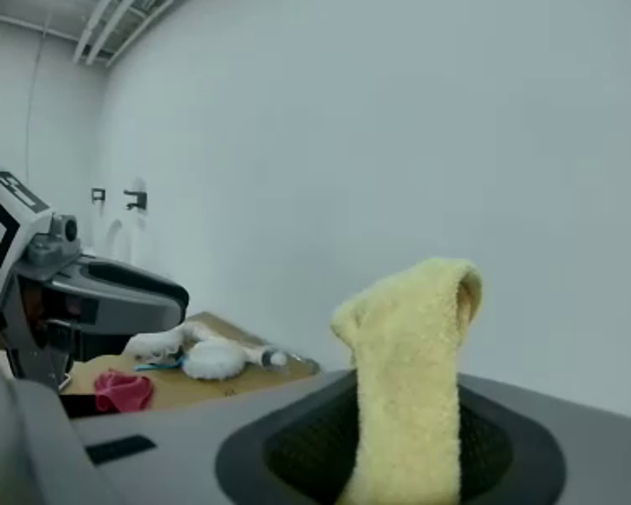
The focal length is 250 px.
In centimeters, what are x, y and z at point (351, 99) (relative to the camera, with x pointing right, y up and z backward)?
(8.4, 44.8, -66.5)

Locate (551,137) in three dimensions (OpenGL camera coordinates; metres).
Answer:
(0.517, 0.269, -0.373)

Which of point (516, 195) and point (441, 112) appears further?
point (441, 112)

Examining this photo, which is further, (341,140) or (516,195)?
(341,140)

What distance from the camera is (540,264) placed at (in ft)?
1.380

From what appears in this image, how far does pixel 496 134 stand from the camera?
0.450 metres

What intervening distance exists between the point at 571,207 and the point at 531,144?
0.178 meters

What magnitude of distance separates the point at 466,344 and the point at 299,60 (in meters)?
1.035

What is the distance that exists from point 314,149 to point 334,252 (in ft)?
1.057

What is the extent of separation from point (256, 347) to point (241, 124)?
80.9 cm

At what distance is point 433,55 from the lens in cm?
51.3

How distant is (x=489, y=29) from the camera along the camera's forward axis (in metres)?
0.411

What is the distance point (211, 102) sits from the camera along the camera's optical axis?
3.502ft

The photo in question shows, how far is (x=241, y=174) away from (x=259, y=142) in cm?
14.0

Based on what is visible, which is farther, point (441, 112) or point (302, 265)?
point (302, 265)

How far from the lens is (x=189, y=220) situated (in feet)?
3.914

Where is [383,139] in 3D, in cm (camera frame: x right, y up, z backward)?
(16.9, 30.6, -62.1)

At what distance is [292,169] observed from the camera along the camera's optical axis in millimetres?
805

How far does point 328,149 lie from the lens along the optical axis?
72.3cm

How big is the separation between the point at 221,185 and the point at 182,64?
36.94 inches

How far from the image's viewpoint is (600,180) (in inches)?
12.40
